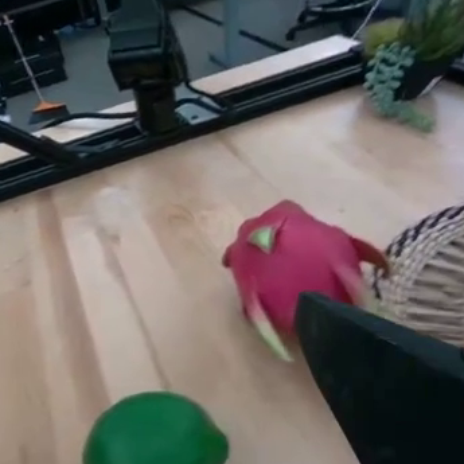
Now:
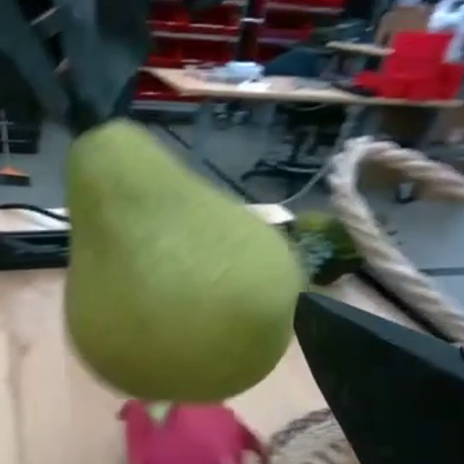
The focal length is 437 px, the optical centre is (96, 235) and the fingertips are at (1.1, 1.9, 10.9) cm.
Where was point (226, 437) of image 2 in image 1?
[338, 249]
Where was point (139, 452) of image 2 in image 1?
[251, 286]
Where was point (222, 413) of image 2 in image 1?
[329, 230]
